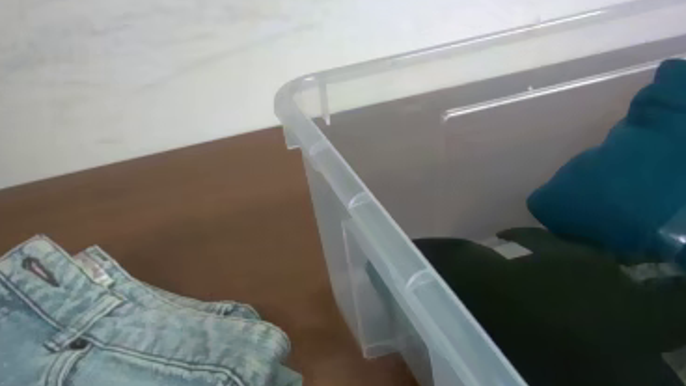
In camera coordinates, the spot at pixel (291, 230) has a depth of 0.463 m.
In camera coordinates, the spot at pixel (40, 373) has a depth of 0.287 m.
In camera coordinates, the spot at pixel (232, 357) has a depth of 0.278 m.
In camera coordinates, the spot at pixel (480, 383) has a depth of 0.156 m.
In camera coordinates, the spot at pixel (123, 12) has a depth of 0.550 m.
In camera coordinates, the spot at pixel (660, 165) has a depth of 0.344 m.
